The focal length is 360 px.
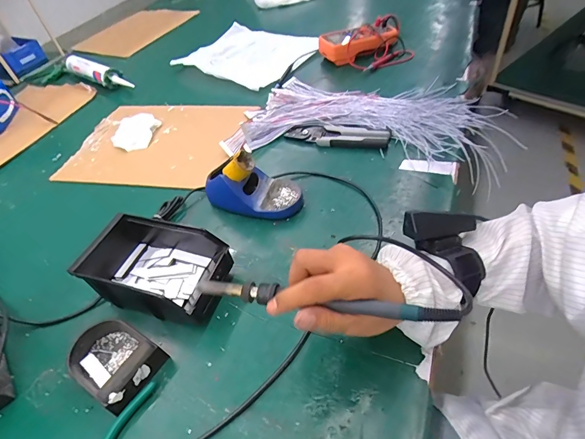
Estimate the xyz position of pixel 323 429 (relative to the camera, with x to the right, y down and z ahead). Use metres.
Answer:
(0.030, 0.202, 0.343)

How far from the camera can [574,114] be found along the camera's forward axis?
1.585 m

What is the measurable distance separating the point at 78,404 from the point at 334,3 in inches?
49.89

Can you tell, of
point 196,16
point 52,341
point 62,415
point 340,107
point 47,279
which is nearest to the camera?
point 62,415

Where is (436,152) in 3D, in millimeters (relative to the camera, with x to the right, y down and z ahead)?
(239, -110, 589)

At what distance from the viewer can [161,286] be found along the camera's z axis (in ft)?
1.522

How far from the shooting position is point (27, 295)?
1.683ft

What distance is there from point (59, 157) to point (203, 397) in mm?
625

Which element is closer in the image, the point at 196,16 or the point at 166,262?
the point at 166,262

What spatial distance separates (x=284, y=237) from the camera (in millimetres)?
520

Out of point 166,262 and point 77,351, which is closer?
point 77,351

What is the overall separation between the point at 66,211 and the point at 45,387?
12.08 inches

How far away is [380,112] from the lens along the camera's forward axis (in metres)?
0.660

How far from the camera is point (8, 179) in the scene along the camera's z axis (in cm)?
70.8

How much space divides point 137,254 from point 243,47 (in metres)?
0.672

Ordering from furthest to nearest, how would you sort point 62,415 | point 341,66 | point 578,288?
point 341,66 > point 62,415 > point 578,288

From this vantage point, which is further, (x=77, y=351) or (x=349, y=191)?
(x=349, y=191)

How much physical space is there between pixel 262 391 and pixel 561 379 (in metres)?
0.945

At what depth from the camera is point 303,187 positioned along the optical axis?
57.9 cm

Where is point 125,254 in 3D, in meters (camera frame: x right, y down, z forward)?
(-0.237, 0.049, 0.507)

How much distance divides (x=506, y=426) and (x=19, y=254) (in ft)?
2.380

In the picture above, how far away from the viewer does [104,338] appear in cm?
44.0

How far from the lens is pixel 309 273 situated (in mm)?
313
